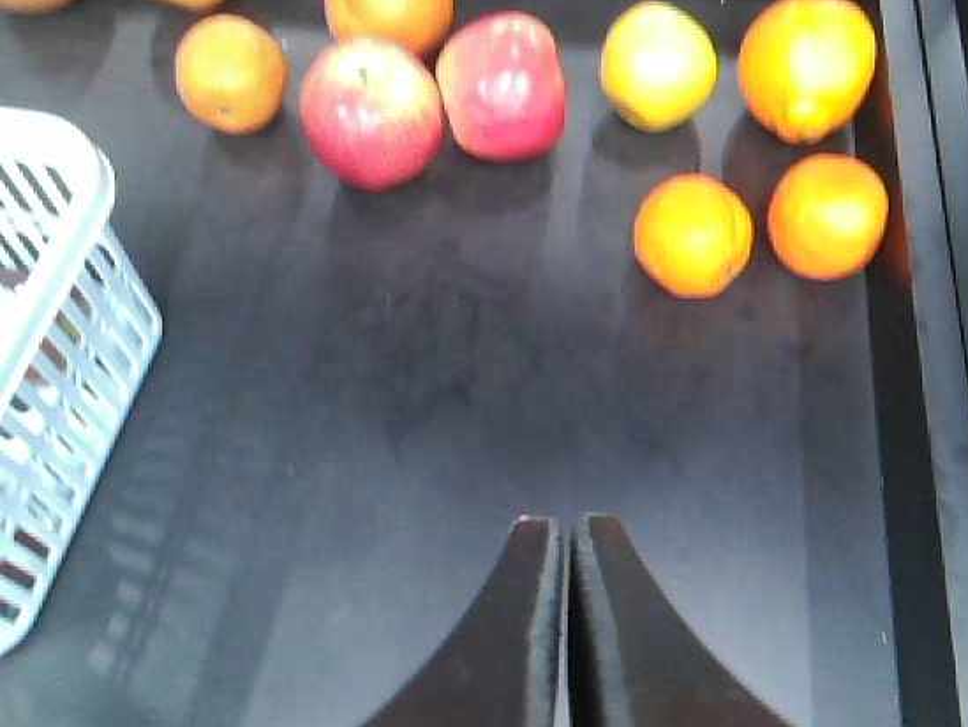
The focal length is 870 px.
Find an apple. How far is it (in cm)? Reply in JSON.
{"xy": [499, 73], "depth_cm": 56.1}
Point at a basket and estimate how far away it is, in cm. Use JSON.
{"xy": [80, 320], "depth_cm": 45.2}
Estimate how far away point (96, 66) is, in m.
0.678
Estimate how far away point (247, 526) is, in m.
0.497
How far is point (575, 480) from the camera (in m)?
0.514
